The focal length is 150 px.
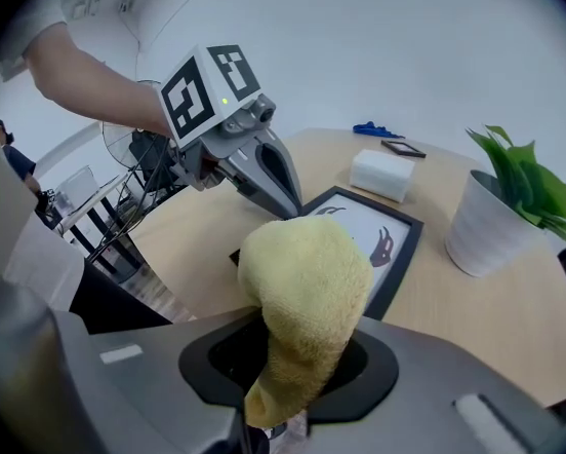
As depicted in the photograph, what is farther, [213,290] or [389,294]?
[213,290]

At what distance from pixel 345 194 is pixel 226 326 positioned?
0.761ft

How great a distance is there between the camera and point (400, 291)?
121mm

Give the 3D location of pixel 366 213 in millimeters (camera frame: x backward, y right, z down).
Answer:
(-201, 118, -20)

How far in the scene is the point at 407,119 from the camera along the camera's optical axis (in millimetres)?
559

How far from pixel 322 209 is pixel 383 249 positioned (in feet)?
0.33

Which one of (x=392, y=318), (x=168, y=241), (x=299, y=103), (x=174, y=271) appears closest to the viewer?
(x=392, y=318)

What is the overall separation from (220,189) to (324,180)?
0.734 feet

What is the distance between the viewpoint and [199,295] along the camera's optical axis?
147mm

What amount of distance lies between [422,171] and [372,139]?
37.0 centimetres

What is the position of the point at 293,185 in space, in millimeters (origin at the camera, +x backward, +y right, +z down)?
(-189, 13, -52)

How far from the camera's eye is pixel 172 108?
10.0 cm

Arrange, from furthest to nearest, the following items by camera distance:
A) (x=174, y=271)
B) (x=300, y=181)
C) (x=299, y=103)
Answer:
(x=299, y=103), (x=300, y=181), (x=174, y=271)

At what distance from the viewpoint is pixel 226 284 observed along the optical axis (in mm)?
155

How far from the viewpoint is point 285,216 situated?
186 mm

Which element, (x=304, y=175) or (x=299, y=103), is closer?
(x=304, y=175)

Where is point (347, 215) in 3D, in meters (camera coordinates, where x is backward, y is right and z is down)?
(-0.203, 0.088, -0.017)

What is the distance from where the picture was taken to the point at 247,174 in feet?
0.48

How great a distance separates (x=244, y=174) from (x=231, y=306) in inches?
5.01

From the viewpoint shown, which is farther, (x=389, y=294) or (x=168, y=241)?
(x=168, y=241)

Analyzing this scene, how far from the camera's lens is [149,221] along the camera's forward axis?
0.28 metres

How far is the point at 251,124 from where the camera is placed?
0.451 feet

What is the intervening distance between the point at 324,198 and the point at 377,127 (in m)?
0.76
